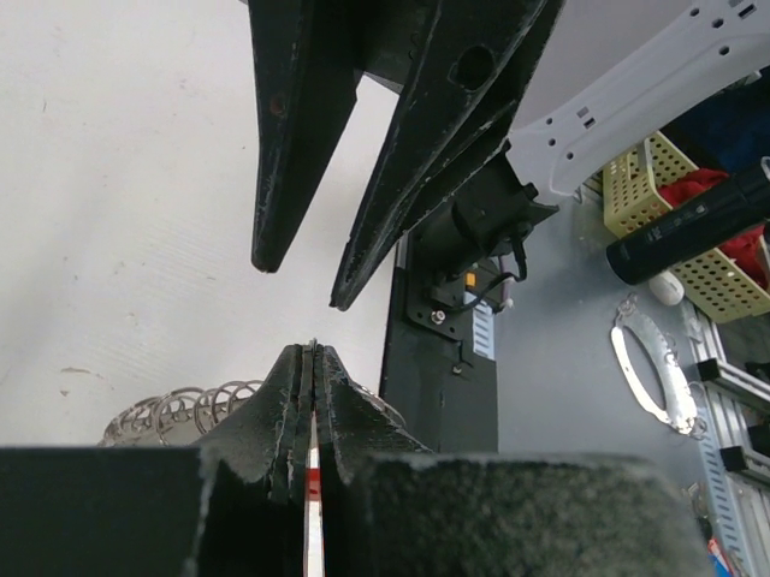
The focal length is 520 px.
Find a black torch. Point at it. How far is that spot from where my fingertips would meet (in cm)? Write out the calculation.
Where the fingertips would meet: pixel (314, 357), depth ≈ 14.9 cm
Black torch: pixel (757, 195), depth ≈ 60.6 cm
Forward = object depth - fingertip depth = 60.6 - 14.9 = 45.7 cm
Right of the fingertips ≈ 51.6 cm
Down from the fingertips ≈ -13.3 cm
Straight-line distance = √(forward² + right² + down²) = √(45.7² + 51.6² + (-13.3)²) = 70.2 cm
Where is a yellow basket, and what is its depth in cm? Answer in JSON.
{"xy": [726, 293], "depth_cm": 78.7}
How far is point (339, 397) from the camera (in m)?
0.101
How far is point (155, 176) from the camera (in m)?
0.453
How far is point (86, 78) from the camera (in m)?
0.465
